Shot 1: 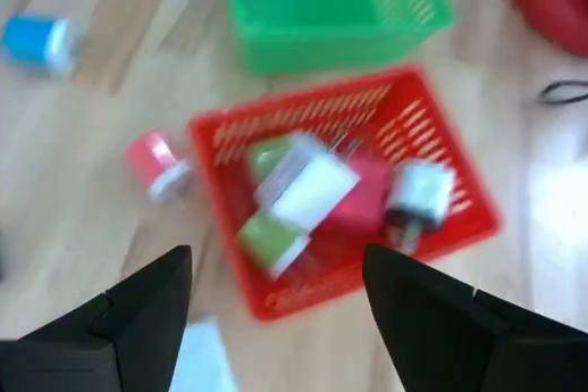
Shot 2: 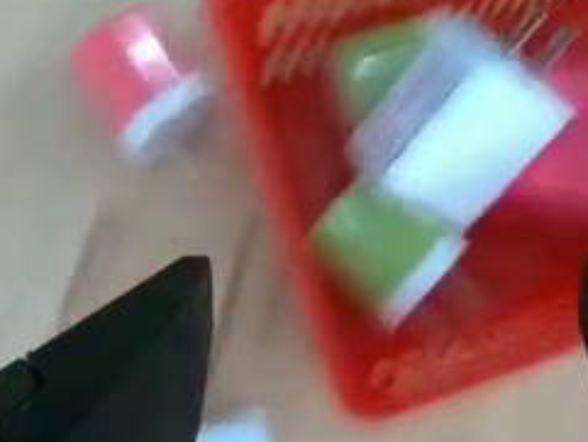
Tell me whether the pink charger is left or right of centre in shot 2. left
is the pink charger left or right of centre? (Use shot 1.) left
